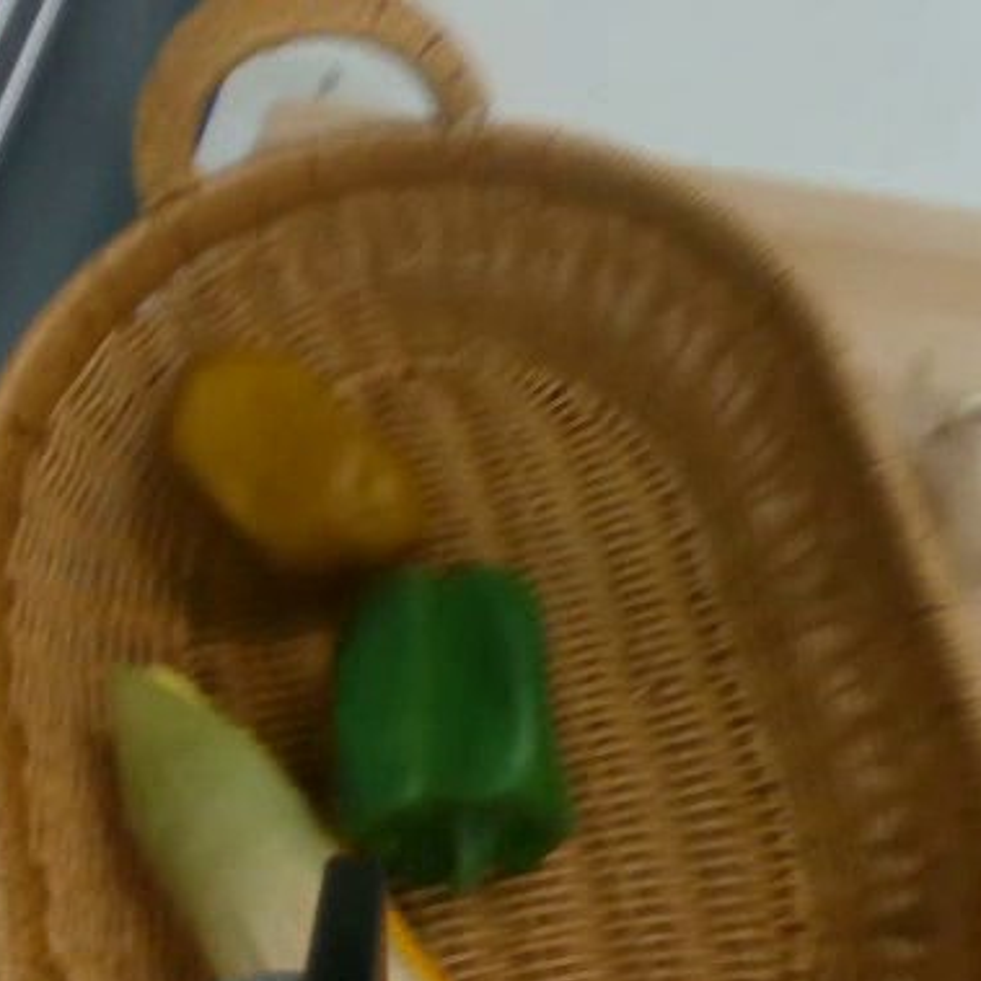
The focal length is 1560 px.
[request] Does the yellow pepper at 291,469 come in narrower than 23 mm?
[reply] no
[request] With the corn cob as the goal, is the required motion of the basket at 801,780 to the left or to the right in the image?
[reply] left
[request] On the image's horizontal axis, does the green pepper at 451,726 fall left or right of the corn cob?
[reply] right
